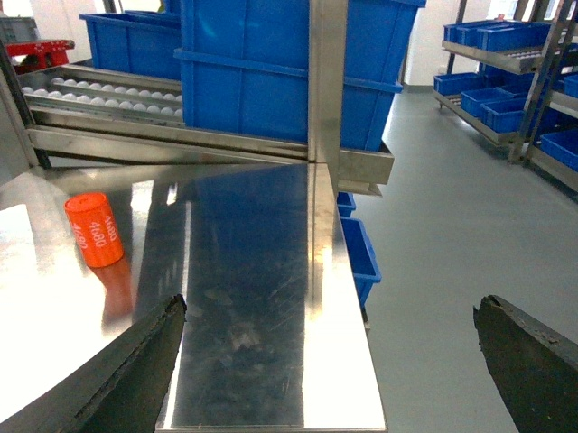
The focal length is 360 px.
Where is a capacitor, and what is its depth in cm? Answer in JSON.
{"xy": [93, 229], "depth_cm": 42.4}
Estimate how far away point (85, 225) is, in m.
0.419
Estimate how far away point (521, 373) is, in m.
0.081
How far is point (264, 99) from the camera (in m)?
0.786
